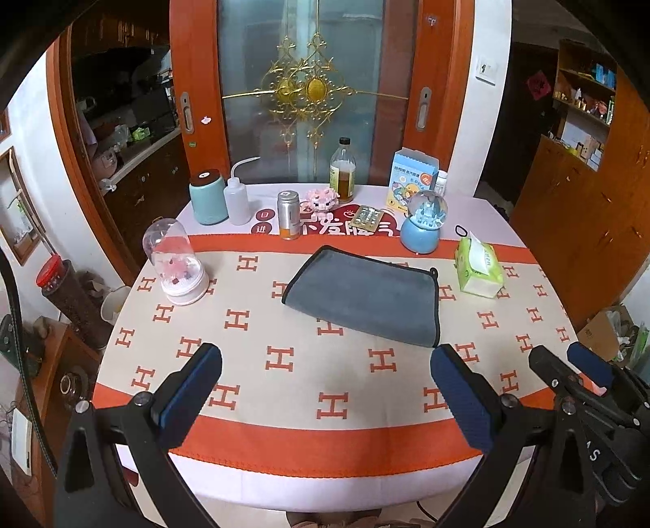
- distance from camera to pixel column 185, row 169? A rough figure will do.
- About 1821 mm from the camera.
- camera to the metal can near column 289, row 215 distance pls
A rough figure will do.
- Estimated at 562 mm.
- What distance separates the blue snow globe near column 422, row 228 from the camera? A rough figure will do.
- It's roughly 545 mm from the lens.
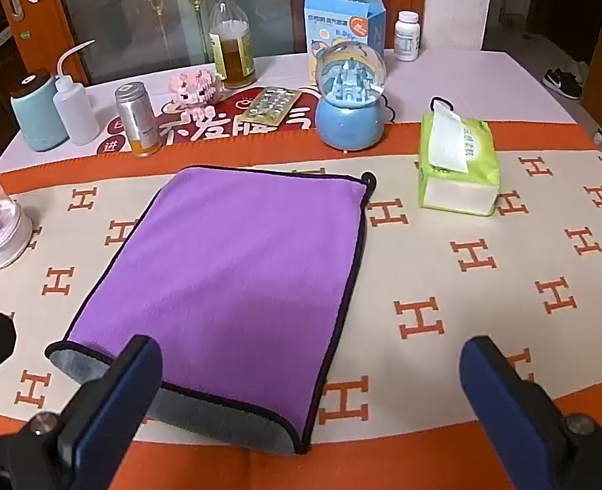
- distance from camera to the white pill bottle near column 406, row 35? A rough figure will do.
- About 701 mm from the camera.
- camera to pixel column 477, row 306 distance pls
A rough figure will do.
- Estimated at 401 mm.
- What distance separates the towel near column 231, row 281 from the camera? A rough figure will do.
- It's roughly 437 mm from the lens.
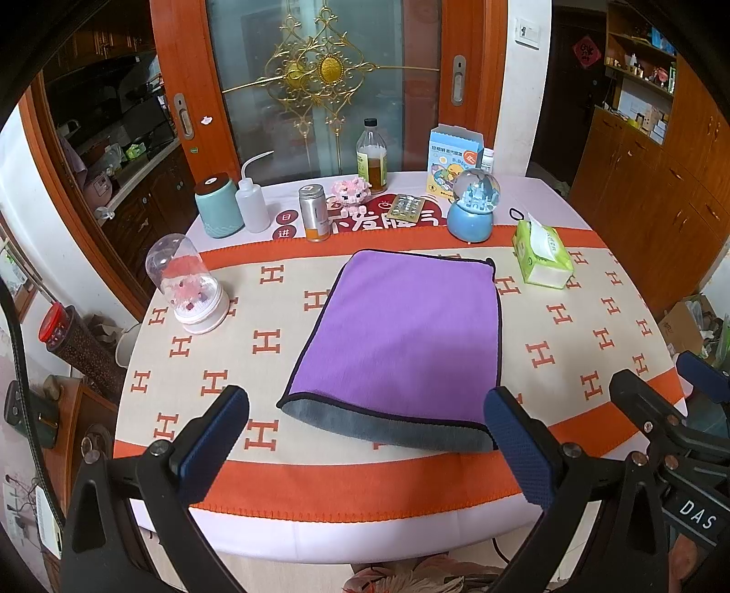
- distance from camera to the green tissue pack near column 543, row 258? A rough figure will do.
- About 434 mm from the camera.
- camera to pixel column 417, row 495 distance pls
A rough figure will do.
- Estimated at 282 mm.
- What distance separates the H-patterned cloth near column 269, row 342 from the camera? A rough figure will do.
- It's roughly 425 mm from the lens.
